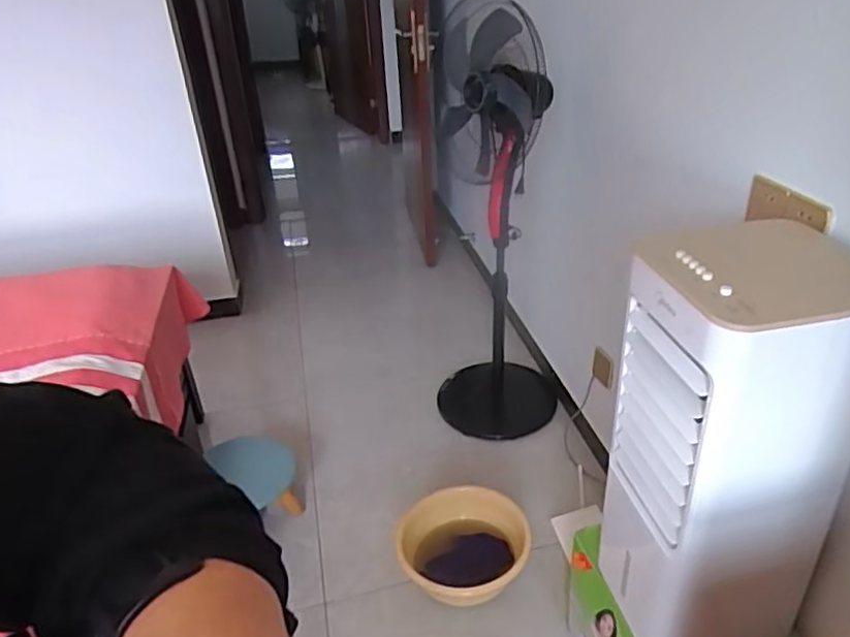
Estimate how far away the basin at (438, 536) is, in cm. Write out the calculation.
Edge pixels: (395, 543), (531, 543)
True size ≈ 32.2 cm
Apparent size = 531 − 395 = 136 px
Focal length ≈ 650 px
Depth = focal length × true size ÷ apparent size = 650 × 32.2 ÷ 136 = 153.9 cm
